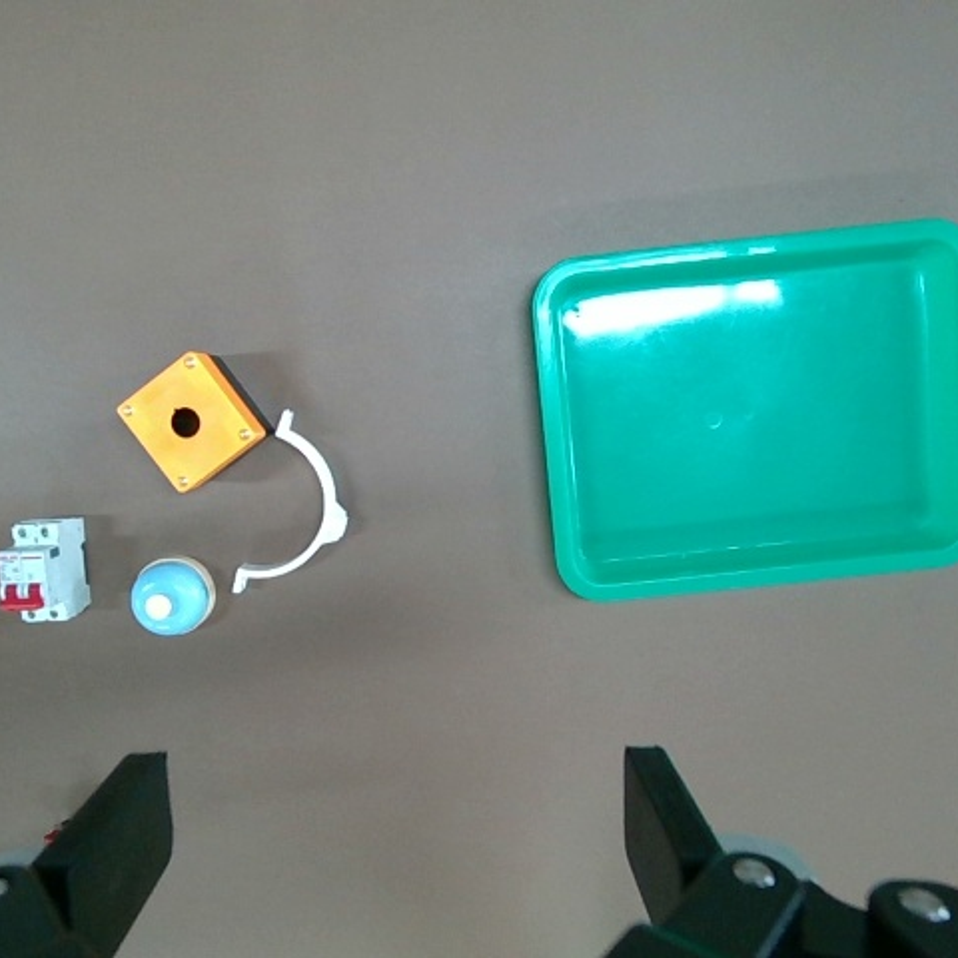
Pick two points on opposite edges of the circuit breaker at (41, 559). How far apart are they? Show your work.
True span ≈ 7.9 cm
Edges: (38, 519), (47, 622)
Apparent span = √((47 − 38)² + (622 − 519)²) = 103 px
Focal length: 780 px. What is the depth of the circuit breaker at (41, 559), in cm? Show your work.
Depth = focal length × true span / apparent span = 780 × 7.9 / 103 = 59.8 cm
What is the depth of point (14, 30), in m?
0.585
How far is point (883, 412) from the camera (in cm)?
60.7
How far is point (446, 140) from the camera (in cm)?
58.9
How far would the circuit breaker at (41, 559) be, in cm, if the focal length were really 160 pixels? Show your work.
Depth = focal length × true span / apparent span = 160 × 7.9 / 103 = 12.3 cm
